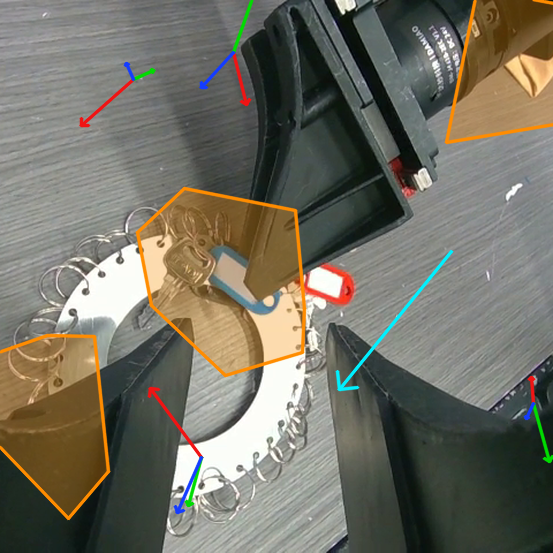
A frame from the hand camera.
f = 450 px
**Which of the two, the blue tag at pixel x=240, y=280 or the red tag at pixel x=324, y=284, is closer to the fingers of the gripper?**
blue tag

